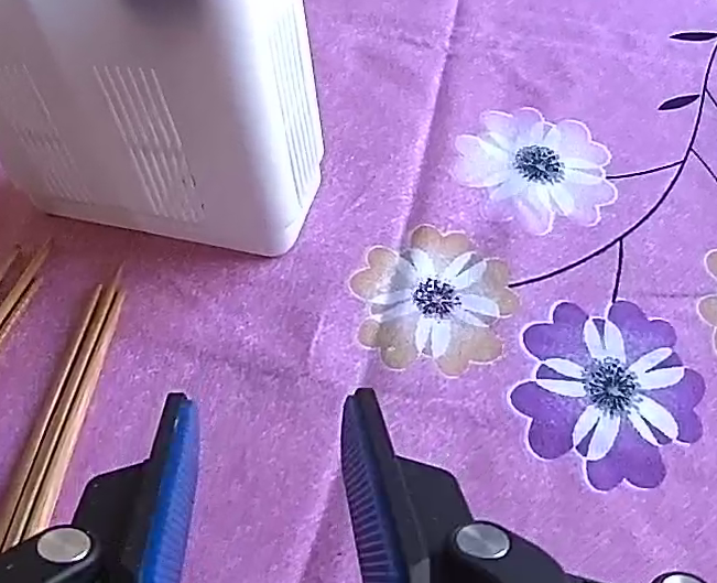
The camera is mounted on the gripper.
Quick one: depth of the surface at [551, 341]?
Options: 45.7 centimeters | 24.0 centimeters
24.0 centimeters
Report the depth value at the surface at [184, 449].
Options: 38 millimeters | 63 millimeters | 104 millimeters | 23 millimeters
104 millimeters
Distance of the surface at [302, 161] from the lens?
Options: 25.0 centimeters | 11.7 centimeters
25.0 centimeters
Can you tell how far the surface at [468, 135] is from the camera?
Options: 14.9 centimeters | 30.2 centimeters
30.2 centimeters
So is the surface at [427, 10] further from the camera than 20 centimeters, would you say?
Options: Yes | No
Yes
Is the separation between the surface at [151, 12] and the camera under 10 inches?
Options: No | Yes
Yes
